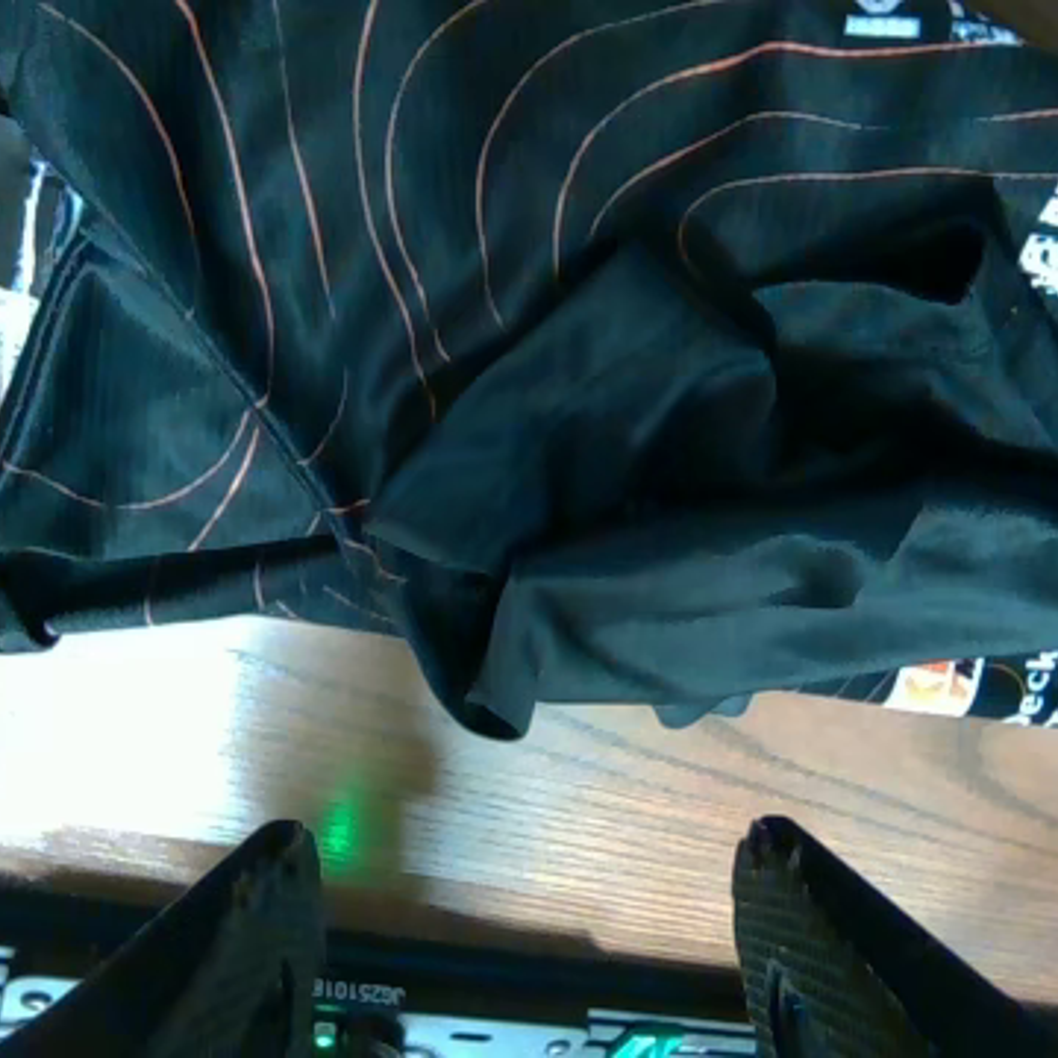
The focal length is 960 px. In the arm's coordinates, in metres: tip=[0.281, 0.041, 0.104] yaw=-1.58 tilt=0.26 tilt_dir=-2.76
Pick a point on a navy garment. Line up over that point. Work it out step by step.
Navy garment: at (703, 351)
Where the gripper would land: (473, 396)
Offset right in the image ≈ 0.038 m
Offset up in the image ≈ 0.007 m
Image right, in the arm's axes = (cos(yaw), sin(yaw)) = (cos(-1.58), sin(-1.58)) = (-0.009, -1.000)
Image up, in the arm's axes = (-sin(yaw), cos(yaw)) = (1.000, -0.009)
Move = offset right × image right + offset up × image up = 0.038 × (-0.009, -1.000) + 0.007 × (1.000, -0.009) = (0.007, -0.038) m
New position = tip + move = (0.281, 0.041) + (0.007, -0.038) = (0.288, 0.003) m
Length of the move = √(0.007² + (-0.038)²) = 0.039 m
Lined up already (within 0.02 m)? 0.039 ≥ 0.02, so no
